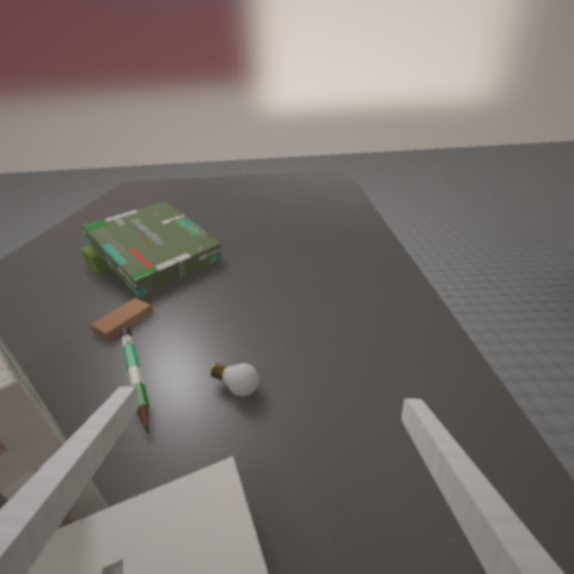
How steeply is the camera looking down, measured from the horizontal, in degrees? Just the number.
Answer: 33
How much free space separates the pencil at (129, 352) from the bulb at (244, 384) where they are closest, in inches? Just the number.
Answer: 1.9
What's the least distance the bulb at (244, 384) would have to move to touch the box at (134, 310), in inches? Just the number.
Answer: 4.8
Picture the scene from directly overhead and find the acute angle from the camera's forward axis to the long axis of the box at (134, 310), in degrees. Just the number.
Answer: 33
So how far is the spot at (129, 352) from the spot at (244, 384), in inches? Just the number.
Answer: 4.6
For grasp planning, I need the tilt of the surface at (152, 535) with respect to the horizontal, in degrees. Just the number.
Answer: 0
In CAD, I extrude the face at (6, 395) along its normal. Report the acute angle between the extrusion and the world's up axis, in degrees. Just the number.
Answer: 89
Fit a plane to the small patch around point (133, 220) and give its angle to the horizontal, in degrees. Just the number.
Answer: 15
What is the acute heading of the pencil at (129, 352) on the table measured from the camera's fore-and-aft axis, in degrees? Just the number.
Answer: 29
